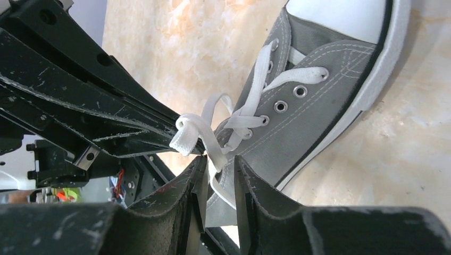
**Question:** How far to the left or right of where the gripper is pointing is the shoe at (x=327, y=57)? (in mm) No need to be exact. Leave out the unit. Count right as positive.
**Answer:** +67

**Question:** If we only count the gripper's forward direction, how far is the shoe from the fingertips? (in mm) No need to be exact. Leave out the unit.
**Answer:** 44

